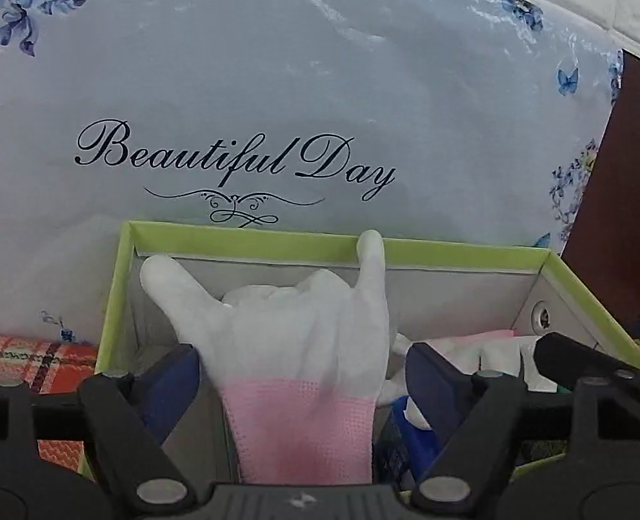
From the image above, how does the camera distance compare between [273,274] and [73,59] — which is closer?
[73,59]

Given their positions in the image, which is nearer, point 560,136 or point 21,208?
point 21,208

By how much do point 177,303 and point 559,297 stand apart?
24.3cm

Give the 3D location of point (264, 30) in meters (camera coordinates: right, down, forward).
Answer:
(-0.026, -0.109, 0.209)

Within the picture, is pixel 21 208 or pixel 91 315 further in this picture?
pixel 91 315

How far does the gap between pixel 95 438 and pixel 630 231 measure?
1.297ft

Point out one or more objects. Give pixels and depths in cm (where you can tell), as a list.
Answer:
- green-rimmed storage box (328,242): 26.4 cm
- pink cuff (302,433)

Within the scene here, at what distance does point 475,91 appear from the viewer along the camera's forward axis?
246 millimetres

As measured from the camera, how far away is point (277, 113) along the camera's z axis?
23.2 centimetres

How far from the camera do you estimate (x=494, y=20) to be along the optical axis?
227mm

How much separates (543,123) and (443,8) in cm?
9.9

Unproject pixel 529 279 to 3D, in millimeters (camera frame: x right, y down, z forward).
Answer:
(148, 15, 316)

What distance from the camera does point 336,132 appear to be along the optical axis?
9.60 inches

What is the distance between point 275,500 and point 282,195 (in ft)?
0.685

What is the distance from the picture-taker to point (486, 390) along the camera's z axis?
3.96 inches

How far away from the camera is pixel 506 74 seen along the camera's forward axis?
0.244 m

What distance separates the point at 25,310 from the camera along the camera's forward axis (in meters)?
0.262

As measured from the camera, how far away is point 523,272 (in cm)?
31.1
